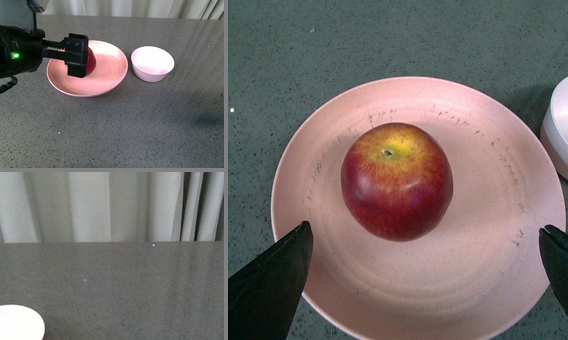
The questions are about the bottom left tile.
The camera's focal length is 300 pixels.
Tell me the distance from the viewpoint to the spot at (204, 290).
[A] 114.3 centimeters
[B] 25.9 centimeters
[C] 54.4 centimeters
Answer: C
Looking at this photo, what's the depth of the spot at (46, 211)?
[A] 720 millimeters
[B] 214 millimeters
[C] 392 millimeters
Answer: A
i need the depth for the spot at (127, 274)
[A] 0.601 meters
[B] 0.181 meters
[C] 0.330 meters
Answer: A
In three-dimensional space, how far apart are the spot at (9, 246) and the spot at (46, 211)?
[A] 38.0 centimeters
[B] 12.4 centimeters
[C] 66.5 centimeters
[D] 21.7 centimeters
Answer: B
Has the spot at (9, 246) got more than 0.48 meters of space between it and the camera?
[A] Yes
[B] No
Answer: A
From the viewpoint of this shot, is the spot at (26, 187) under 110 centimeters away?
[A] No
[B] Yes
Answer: B
